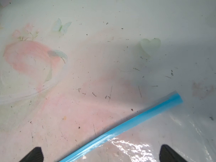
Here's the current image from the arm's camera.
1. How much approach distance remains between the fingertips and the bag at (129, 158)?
Close to 5.2 centimetres.
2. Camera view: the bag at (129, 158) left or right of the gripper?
For the bag at (129, 158), it's right.
